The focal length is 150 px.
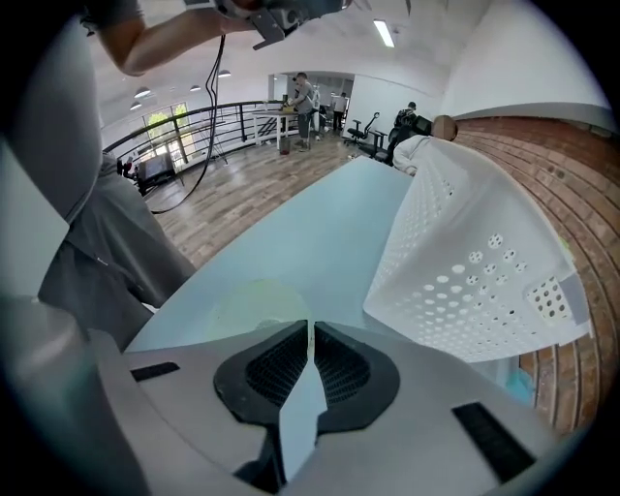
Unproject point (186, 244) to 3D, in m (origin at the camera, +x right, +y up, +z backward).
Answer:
(-1.149, 0.029, -1.121)

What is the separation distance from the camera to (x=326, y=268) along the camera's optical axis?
0.248m

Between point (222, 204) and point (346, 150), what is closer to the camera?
point (222, 204)

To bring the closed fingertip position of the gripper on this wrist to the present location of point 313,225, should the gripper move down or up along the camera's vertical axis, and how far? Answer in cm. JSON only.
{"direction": "up", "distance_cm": 10.1}

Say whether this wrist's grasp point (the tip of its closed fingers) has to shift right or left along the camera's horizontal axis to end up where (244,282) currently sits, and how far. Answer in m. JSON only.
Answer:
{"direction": "left", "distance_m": 0.097}

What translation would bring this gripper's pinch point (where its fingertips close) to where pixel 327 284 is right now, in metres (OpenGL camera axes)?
(0.035, -0.006, -0.124)

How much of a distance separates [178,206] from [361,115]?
4931 millimetres

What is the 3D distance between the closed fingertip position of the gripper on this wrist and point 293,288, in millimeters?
117

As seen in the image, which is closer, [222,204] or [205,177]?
[222,204]

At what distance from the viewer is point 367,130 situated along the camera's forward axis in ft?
10.895

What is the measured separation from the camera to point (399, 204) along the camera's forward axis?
1.368 ft

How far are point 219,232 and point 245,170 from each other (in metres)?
1.355

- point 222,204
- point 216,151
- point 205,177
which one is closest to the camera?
point 222,204

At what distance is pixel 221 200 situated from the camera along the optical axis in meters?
1.548

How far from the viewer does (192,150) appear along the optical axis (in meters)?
2.071

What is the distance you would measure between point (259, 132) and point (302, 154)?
1.562 m

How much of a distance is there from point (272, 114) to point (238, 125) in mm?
897

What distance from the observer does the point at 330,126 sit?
4307mm

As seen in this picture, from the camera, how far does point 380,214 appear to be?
14.43 inches

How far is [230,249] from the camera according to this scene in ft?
0.819

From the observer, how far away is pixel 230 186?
68.74 inches

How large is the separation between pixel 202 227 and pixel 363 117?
4858mm

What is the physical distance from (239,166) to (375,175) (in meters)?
2.455

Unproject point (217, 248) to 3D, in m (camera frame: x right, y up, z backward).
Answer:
(-0.796, -0.007, -1.134)

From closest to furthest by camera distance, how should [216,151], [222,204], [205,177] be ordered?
[222,204] < [205,177] < [216,151]

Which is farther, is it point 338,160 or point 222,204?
point 338,160

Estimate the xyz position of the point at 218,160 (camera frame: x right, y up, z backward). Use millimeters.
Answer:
(-1795, 1712, -2335)
